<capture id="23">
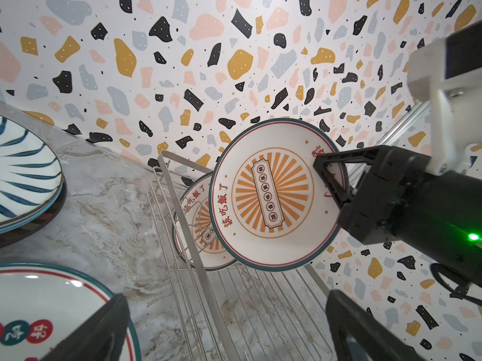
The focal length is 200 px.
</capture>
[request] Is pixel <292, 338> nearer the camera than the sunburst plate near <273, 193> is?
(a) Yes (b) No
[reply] b
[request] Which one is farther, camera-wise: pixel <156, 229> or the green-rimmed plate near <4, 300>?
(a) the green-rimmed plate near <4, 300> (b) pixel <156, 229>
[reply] b
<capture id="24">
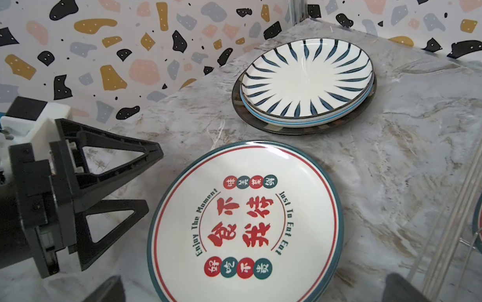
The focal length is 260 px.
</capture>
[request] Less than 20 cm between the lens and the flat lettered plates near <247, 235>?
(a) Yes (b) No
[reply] b
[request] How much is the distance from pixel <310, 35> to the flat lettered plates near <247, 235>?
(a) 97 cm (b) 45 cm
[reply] b
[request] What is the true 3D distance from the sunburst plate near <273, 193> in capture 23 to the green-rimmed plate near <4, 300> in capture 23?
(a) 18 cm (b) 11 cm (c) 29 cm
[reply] c
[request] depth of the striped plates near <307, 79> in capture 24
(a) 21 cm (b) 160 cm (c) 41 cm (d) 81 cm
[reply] c
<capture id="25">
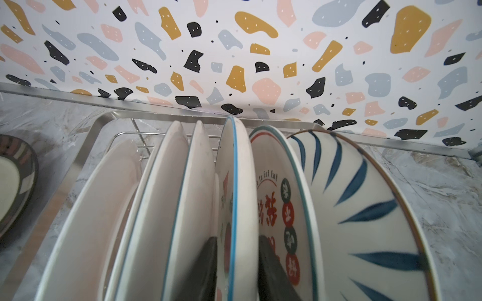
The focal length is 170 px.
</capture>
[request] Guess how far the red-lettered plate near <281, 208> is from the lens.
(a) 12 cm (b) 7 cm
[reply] a
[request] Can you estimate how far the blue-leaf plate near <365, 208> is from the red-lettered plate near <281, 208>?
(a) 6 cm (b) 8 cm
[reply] a
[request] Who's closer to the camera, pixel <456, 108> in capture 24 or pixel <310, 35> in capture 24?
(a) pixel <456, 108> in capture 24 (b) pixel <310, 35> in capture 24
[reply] a
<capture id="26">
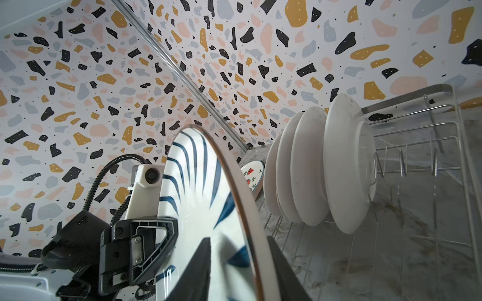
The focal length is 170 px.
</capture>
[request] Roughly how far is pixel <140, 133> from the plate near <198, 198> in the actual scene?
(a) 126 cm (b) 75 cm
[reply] b
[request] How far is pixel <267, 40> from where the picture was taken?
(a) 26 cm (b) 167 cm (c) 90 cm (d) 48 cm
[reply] d
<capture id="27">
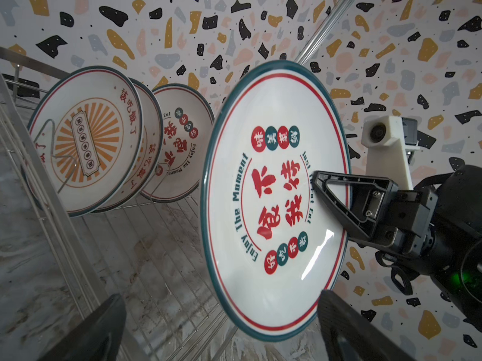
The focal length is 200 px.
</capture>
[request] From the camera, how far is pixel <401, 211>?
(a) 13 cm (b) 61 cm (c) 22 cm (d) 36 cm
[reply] c
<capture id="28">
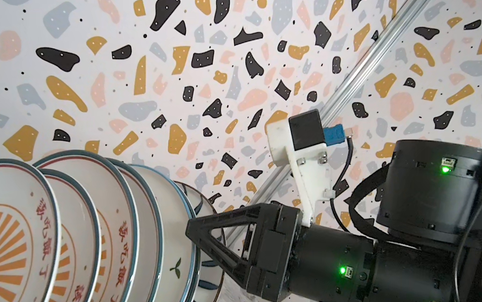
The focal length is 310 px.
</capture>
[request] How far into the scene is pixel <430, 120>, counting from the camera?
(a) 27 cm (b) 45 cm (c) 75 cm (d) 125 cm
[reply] c
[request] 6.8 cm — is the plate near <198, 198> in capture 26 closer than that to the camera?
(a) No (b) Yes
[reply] a
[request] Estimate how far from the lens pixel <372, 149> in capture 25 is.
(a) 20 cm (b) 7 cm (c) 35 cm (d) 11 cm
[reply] c
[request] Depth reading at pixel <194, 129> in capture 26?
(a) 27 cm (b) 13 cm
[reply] b
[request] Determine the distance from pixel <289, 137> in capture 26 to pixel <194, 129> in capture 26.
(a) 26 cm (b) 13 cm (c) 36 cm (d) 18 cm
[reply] d
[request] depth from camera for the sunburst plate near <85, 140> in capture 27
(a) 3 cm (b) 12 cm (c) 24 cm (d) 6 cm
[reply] c
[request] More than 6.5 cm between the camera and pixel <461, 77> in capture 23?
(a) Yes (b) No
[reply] a
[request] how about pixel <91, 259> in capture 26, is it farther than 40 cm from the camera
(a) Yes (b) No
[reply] b
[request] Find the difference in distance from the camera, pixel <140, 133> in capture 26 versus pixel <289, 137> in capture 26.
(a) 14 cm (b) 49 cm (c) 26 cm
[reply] b
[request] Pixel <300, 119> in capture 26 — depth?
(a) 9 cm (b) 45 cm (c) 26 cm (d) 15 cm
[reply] c
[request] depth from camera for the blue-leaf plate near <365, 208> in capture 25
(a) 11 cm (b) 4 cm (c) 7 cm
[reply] a
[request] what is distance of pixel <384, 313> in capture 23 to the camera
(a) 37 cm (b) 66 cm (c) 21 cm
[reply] b
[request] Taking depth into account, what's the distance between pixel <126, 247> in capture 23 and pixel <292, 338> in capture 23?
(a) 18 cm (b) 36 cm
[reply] b
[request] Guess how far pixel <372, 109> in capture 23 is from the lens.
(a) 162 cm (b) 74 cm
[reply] b
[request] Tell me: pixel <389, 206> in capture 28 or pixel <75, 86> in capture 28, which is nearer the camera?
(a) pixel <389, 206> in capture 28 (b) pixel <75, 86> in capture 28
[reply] a
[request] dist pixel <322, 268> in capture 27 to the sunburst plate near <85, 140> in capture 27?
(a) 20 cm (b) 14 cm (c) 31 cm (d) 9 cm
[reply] c
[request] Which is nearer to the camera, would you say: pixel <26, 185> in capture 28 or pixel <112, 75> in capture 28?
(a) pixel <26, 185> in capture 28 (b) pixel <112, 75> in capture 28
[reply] a
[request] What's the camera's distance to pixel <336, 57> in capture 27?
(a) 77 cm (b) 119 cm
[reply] a
